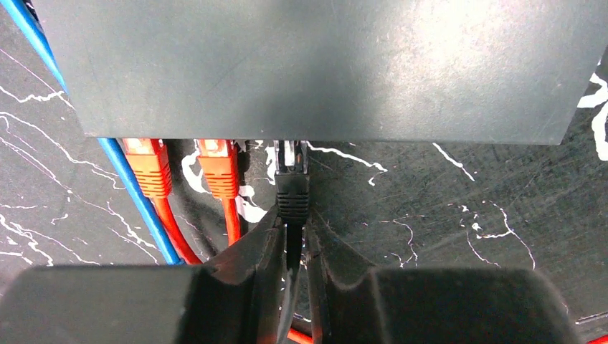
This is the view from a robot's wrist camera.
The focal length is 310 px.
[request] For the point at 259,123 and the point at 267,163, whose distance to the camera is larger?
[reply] The point at 267,163.
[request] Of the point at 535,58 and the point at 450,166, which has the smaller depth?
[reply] The point at 535,58.
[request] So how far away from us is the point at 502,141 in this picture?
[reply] 9.6 cm.
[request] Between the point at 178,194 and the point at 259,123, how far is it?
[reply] 7.2 cm.
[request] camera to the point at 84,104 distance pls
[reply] 9.7 cm.
